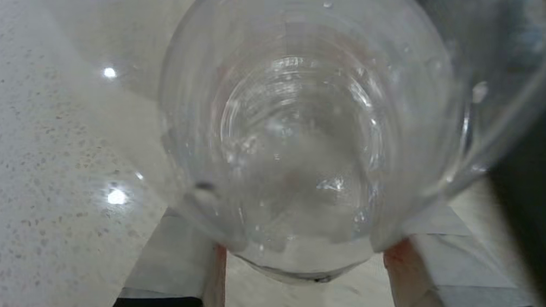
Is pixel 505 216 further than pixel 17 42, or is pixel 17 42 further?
pixel 17 42

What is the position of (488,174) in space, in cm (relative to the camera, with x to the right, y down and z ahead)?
(11.6, 1.2, 19.1)

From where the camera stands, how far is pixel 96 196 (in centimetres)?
21.1

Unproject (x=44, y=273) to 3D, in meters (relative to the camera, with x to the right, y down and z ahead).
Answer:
(-0.133, 0.070, 0.199)

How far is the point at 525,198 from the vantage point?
0.602 ft

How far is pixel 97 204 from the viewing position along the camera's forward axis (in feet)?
0.687

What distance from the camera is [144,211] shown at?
0.205m

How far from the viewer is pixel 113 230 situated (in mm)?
203

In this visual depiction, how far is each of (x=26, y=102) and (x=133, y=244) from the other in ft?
0.432

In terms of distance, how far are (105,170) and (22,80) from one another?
0.101 metres

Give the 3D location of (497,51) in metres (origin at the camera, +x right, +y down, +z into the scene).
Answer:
(0.140, -0.063, 0.224)

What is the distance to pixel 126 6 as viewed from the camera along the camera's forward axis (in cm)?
26.7

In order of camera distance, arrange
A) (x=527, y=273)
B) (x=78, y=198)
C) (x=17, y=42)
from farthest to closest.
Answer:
(x=17, y=42)
(x=78, y=198)
(x=527, y=273)

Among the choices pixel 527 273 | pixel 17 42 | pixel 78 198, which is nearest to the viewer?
pixel 527 273

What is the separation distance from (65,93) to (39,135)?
3.3cm

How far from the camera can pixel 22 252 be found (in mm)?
204

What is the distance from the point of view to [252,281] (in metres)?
0.187

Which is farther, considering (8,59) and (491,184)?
(8,59)

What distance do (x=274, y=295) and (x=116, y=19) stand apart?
0.227 metres

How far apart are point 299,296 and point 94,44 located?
0.224 m

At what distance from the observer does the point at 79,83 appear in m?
0.241

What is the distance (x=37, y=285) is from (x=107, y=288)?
44 mm

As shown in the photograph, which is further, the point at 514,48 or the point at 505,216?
the point at 514,48
